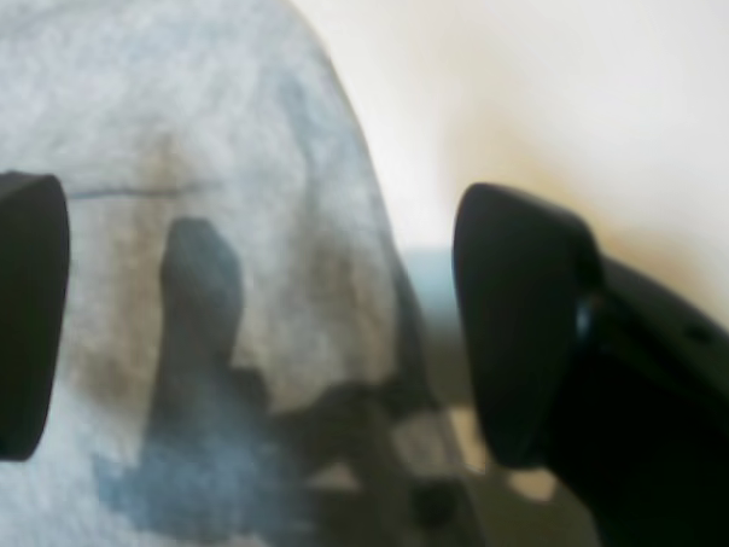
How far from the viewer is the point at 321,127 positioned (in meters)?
0.17

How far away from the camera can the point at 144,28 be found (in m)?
0.17

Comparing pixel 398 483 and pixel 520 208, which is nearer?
pixel 520 208

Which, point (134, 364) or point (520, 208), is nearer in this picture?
point (520, 208)

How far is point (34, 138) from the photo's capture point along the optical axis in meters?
0.18

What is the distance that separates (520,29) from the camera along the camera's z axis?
165 millimetres

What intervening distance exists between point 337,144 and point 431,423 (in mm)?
76

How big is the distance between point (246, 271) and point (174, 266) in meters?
0.02

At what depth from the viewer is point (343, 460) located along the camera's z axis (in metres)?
0.18

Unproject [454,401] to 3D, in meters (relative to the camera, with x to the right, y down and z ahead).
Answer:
(0.022, 0.033, 0.177)

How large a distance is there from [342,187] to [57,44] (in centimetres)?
9.1

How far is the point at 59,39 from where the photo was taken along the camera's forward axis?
0.579ft

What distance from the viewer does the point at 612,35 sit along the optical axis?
164 mm

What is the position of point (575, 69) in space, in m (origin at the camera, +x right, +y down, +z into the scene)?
(0.048, -0.048, 0.165)

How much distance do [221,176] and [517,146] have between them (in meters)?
0.08

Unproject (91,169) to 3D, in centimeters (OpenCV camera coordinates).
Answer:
(-7.8, -3.0, 18.0)

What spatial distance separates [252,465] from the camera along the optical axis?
7.24 inches

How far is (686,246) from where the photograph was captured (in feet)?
0.55

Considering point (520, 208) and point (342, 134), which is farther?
point (342, 134)

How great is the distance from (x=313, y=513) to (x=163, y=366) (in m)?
0.06

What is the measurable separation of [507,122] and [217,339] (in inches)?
3.69
